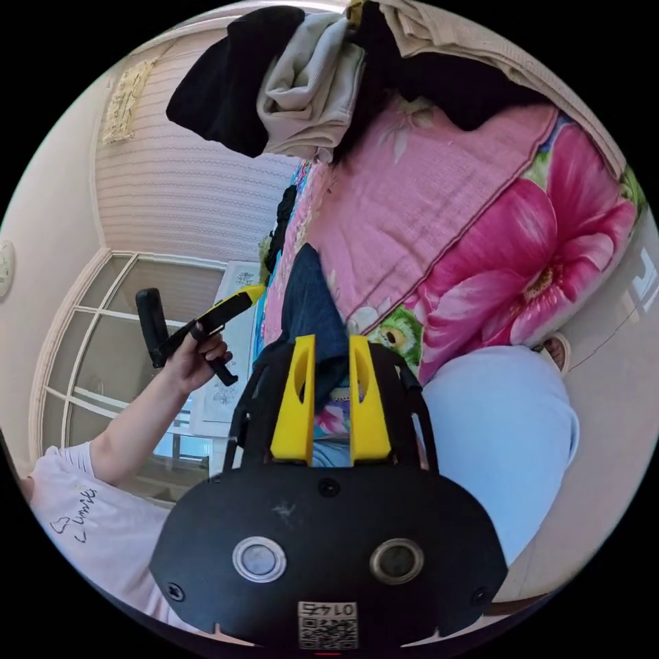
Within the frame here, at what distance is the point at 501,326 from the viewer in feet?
0.532

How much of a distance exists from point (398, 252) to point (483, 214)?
112 mm

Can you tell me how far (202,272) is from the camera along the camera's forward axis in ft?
8.099

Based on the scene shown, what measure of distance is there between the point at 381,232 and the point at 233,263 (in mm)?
3089

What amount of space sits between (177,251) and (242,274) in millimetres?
1149

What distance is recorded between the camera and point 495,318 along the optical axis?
16.4 cm

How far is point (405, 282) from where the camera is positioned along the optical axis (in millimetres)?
214

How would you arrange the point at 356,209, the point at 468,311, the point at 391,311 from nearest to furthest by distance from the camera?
1. the point at 468,311
2. the point at 391,311
3. the point at 356,209

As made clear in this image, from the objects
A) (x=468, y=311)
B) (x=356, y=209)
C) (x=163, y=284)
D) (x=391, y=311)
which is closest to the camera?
(x=468, y=311)

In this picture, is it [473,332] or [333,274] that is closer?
[473,332]

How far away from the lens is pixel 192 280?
2.419 m

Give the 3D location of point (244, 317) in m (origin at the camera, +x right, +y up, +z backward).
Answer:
(-1.137, 0.269, -2.335)

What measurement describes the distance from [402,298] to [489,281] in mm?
103

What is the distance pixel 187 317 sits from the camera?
250.9 centimetres

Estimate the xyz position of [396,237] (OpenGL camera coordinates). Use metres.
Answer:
(0.082, 0.127, -0.217)

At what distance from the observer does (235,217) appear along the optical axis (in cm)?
219.4

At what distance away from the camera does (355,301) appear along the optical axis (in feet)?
0.947

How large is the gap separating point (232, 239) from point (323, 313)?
2.926 metres

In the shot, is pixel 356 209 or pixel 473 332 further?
pixel 356 209

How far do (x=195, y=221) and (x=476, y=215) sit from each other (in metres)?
3.174

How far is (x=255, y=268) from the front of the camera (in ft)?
8.933

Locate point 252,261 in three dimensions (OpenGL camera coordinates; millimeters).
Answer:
(-1264, 1223, -2798)

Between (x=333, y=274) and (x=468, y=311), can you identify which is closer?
(x=468, y=311)
